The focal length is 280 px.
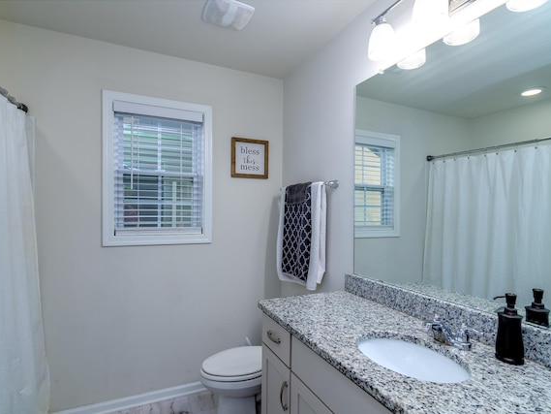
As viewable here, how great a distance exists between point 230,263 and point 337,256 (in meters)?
0.86

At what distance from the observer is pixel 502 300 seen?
1.01 m

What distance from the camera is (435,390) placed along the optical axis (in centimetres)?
72

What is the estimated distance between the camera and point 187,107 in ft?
6.62

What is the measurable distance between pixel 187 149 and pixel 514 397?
2059mm

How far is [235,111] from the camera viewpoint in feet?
7.15

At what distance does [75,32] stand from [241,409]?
2.47 metres

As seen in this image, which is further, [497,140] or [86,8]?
[86,8]

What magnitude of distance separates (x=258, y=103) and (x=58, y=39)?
134cm

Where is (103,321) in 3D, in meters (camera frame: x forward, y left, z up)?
(1.79, 1.13, -0.75)

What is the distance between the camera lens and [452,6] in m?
1.11

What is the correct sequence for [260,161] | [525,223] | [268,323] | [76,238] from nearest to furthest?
[525,223]
[268,323]
[76,238]
[260,161]

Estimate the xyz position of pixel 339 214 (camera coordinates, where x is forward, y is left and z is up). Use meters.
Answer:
(1.70, -0.39, -0.05)

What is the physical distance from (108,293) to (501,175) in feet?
7.16

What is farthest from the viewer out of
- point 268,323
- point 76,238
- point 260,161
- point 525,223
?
point 260,161

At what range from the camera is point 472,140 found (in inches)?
43.1

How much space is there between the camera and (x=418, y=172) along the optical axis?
52.0 inches

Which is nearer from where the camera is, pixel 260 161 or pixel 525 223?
pixel 525 223

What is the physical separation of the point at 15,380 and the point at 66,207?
93 cm

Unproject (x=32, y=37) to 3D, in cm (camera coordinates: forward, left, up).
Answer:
(163, 145, 101)

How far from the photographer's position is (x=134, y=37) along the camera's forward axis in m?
1.75

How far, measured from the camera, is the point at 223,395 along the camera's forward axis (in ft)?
5.05

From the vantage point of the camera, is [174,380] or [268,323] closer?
[268,323]
